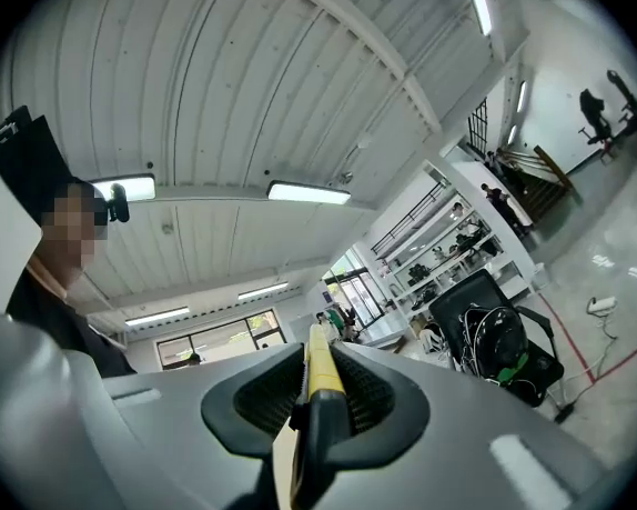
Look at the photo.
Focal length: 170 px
[request] Determine whether the spot at pixel x=259, y=297 is positioned at a distance of less than 9.7 meters from the camera.
[reply] yes
[request] Distance, the spot at pixel x=173, y=338 to the spot at pixel x=259, y=297, in m? Leave out the unit.
[reply] 2.63
[request] Identify the one closer to the camera: the spot at pixel x=334, y=112 or the spot at pixel x=219, y=240.
[reply] spot at pixel x=334, y=112
[request] What's the range from the camera to the spot at pixel x=181, y=178, in m? Leave out the unit.
[reply] 1.24
